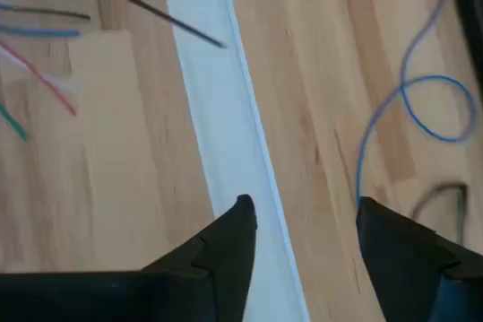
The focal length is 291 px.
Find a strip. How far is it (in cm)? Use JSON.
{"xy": [221, 135], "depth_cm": 22.8}
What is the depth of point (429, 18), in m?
0.29
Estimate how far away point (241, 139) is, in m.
0.23
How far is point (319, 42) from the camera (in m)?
0.26
